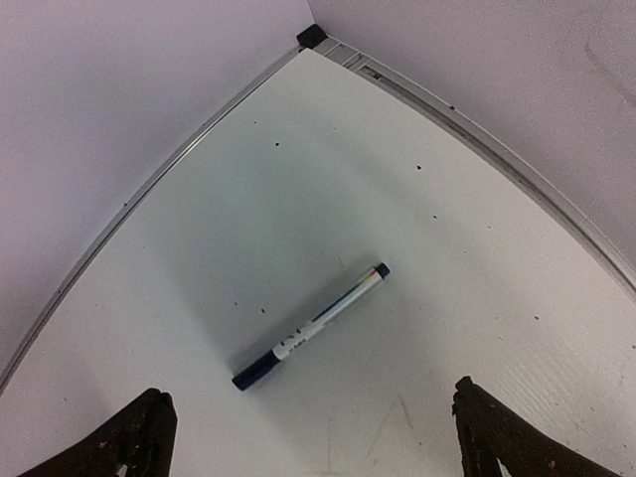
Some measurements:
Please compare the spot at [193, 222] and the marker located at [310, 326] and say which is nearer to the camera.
The marker located at [310, 326].
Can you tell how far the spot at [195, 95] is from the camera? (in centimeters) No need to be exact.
About 32 centimeters.
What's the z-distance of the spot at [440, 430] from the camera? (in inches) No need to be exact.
About 8 inches.
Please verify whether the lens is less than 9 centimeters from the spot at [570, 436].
No.
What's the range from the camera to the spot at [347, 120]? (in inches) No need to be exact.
About 11 inches.
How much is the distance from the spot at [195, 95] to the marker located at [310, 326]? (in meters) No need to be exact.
About 0.26 meters.
